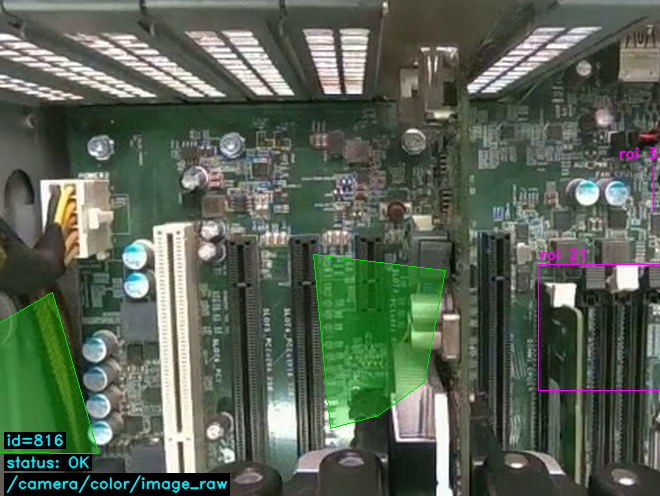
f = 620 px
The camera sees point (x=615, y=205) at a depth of 19 cm.
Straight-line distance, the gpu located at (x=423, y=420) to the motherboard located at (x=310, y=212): 9 cm.
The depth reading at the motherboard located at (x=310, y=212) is 20 cm.
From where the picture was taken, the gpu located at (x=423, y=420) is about 12 cm away.
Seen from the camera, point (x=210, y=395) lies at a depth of 21 cm.
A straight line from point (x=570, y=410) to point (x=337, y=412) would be 7 cm long.
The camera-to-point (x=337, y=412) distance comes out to 21 cm.
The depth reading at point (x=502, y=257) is 19 cm.
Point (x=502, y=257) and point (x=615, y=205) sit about 4 cm from each other.
